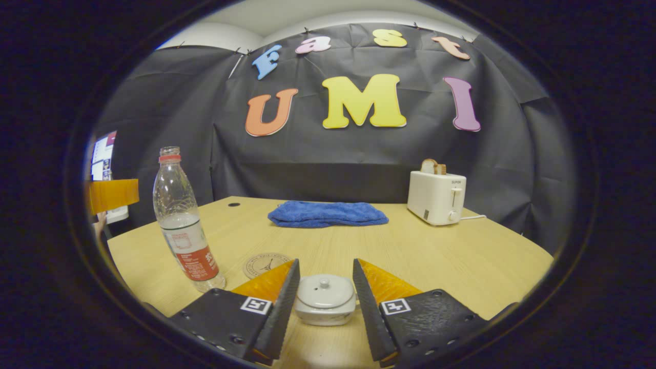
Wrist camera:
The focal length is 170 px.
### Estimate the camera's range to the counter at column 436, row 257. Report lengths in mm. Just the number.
250

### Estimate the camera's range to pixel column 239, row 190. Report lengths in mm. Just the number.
812

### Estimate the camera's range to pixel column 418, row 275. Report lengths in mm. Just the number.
205

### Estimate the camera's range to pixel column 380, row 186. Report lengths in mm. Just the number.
642

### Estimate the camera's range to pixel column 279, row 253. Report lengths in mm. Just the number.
286

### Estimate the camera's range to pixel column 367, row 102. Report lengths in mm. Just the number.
604

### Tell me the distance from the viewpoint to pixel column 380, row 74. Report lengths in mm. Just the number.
564

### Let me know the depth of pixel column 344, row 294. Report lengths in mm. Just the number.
116

